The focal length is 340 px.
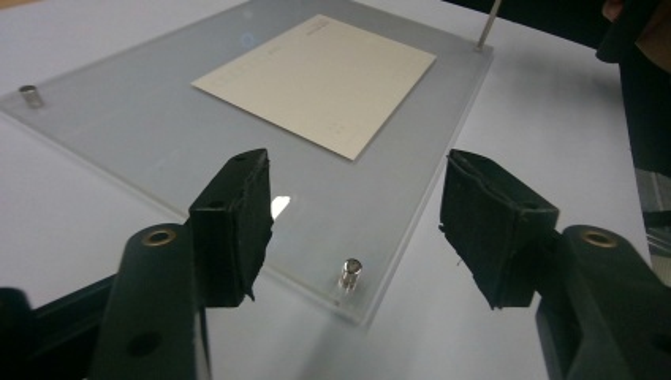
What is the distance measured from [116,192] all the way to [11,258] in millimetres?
49

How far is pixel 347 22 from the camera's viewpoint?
1.213 feet

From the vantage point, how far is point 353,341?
142mm

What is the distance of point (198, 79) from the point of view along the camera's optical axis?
25.7cm

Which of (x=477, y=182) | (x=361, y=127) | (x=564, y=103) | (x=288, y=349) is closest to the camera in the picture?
(x=477, y=182)

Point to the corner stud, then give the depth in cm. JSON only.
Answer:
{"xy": [350, 274], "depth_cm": 15.5}

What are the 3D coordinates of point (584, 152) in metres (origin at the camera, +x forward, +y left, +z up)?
(0.262, -0.191, 0.029)

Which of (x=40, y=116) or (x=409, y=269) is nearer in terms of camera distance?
(x=409, y=269)

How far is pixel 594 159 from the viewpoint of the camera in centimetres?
25.8

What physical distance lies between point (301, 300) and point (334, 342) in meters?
0.023

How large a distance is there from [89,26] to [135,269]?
0.329 m

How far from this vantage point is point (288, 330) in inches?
5.58

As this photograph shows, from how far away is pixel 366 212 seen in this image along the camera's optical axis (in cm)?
19.1

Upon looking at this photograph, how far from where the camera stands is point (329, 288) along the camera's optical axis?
0.157 m

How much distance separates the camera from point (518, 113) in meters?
0.290

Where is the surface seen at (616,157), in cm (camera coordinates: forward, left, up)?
(26.4, -21.7, 2.5)

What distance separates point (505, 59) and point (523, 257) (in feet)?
1.162

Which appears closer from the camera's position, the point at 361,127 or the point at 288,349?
the point at 288,349
